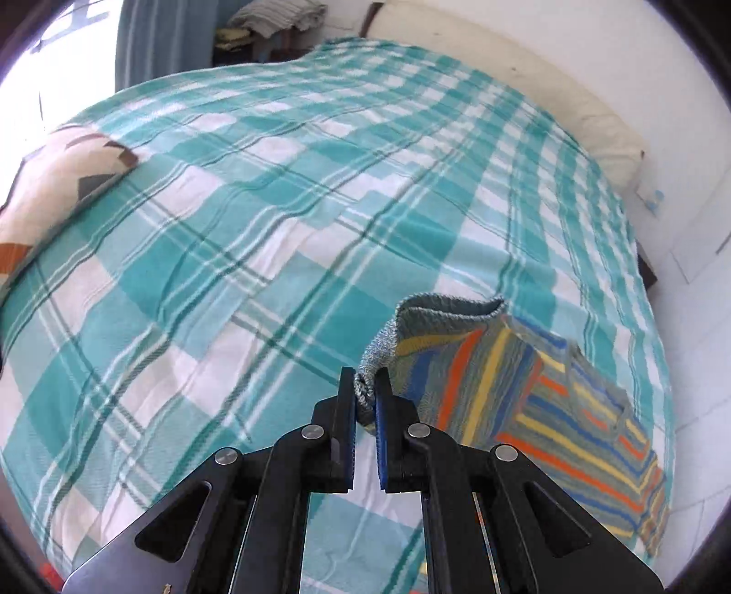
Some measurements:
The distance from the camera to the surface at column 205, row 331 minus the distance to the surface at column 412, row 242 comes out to -11.7 cm.
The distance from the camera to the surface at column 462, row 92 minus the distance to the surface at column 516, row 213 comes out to 39.3 cm.
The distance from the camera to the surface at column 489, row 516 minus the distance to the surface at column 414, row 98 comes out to -79.6 cm.
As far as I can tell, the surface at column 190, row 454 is 15.1 cm from the camera.
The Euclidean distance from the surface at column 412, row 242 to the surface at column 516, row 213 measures 32.8 cm.
